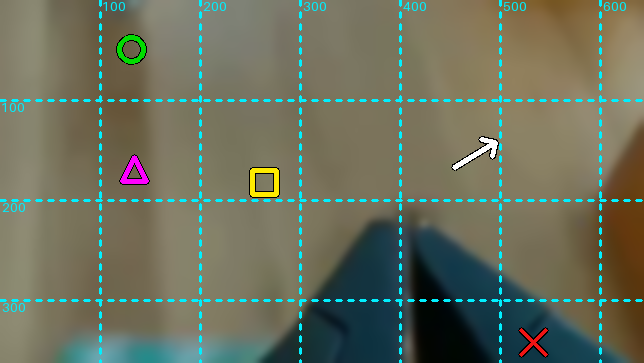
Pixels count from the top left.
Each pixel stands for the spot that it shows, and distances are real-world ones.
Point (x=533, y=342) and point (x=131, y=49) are 28 cm apart.
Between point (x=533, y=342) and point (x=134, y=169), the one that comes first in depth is point (x=533, y=342).
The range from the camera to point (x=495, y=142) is 32 cm.
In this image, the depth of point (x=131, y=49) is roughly 31 cm.
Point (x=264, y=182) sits 29 cm from the camera.
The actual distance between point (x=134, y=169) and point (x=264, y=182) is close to 5 cm.
